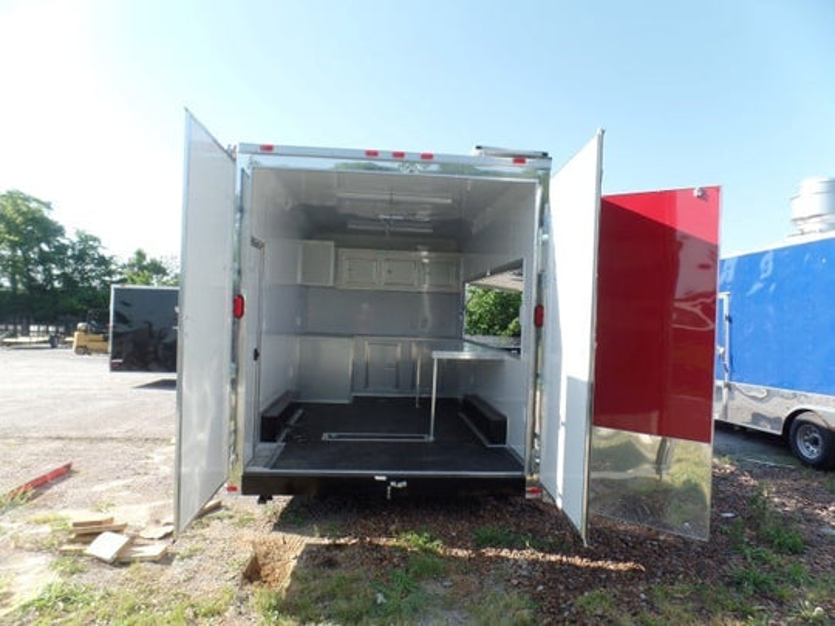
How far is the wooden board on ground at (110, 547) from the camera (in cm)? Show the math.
Endpoints: (84, 553), (131, 538)
Physical size ≈ 29.8 cm
Size in pixels = √((131 - 84)² + (553 - 538)²) = 49 px
Focal length ≈ 480 px
Distance from the camera = focal length × physical size / size in pixels = 480 × 29.8 / 49 = 291.9 cm
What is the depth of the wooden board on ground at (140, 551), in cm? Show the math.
Endpoints: (122, 553), (168, 551)
Physical size ≈ 27.7 cm
Size in pixels = √((168 - 122)² + (553 - 551)²) = 46 px
Distance from the camera = focal length × physical size / size in pixels = 480 × 27.7 / 46 = 289.0 cm
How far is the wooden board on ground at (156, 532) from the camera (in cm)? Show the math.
Endpoints: (139, 532), (173, 531)
Physical size ≈ 22.1 cm
Size in pixels = √((173 - 139)² + (532 - 531)²) = 34 px
Distance from the camera = focal length × physical size / size in pixels = 480 × 22.1 / 34 = 312.0 cm
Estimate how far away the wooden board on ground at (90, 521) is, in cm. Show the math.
Endpoints: (71, 522), (114, 518)
Physical size ≈ 27.9 cm
Size in pixels = √((114 - 71)² + (522 - 518)²) = 43 px
Distance from the camera = focal length × physical size / size in pixels = 480 × 27.9 / 43 = 311.4 cm
